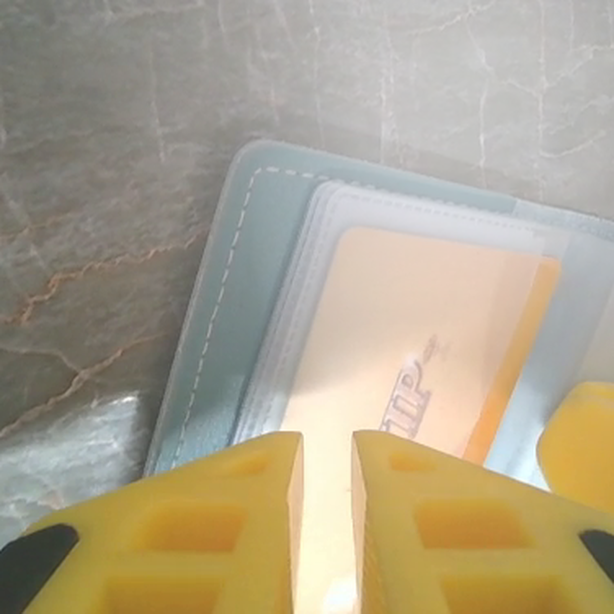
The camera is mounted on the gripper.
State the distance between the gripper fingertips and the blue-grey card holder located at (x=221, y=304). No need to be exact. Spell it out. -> one inch
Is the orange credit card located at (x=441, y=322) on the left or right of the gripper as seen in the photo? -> right
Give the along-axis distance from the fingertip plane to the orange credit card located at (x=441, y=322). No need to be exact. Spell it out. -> one inch
